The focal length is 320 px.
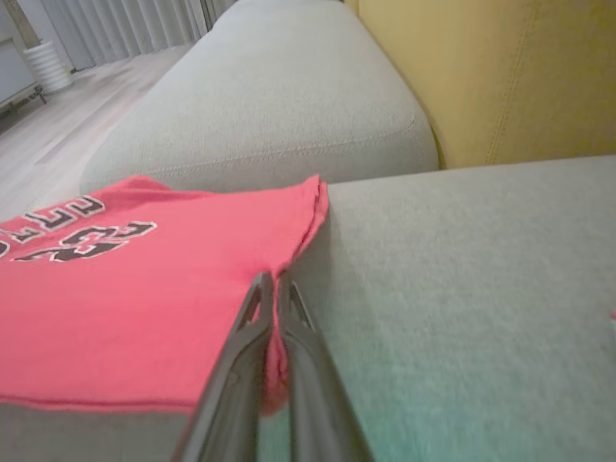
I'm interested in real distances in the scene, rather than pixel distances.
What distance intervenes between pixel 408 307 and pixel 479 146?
1.030 ft

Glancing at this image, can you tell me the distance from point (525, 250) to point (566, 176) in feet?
0.376

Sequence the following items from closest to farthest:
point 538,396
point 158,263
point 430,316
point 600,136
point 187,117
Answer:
point 538,396
point 430,316
point 158,263
point 600,136
point 187,117

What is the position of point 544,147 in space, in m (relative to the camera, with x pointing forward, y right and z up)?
(0.368, 0.252, 0.089)

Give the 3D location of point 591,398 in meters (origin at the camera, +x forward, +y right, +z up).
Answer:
(0.127, 0.113, -0.066)

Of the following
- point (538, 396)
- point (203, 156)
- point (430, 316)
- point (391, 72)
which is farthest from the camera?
point (391, 72)

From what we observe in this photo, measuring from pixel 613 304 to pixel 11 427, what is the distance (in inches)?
11.88

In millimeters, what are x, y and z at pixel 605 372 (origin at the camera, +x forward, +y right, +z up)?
(134, 123, -59)

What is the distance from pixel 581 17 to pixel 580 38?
0.058ft

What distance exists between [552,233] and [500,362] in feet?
0.345

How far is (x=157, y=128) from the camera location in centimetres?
49.3

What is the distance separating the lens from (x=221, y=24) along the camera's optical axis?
1205mm

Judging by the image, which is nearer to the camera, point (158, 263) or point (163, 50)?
point (158, 263)

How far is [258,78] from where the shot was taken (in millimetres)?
564

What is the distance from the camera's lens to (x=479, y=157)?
410 mm

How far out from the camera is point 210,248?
0.195 m

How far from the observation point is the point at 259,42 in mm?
784

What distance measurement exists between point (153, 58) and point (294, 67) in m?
3.039

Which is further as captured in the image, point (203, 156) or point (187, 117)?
point (187, 117)

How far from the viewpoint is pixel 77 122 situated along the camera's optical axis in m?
1.821

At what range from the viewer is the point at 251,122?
459 millimetres

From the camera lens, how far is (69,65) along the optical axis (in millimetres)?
3165

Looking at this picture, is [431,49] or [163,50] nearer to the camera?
[431,49]
